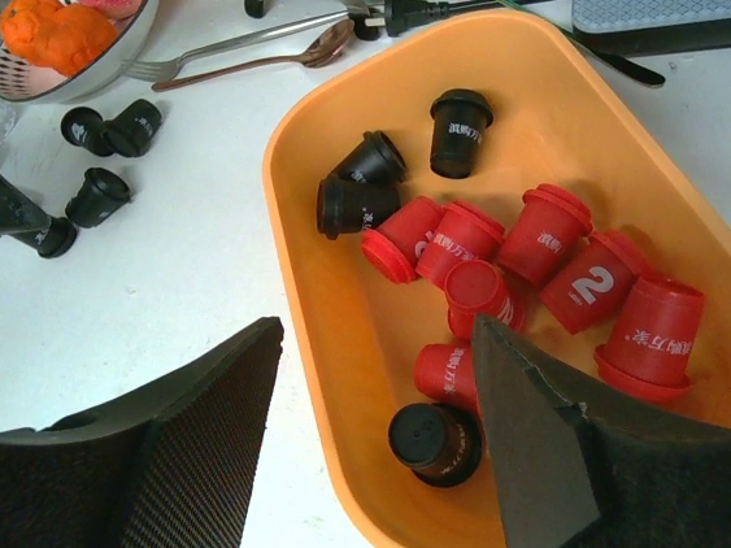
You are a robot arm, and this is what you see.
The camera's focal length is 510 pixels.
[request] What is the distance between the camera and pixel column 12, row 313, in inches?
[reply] 15.9
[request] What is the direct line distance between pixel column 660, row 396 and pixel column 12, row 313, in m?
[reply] 0.446
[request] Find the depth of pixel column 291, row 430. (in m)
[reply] 0.273
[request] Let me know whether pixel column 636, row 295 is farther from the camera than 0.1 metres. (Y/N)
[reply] Y
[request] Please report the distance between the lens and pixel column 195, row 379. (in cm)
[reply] 9.7
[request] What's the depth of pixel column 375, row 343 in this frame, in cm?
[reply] 27.3
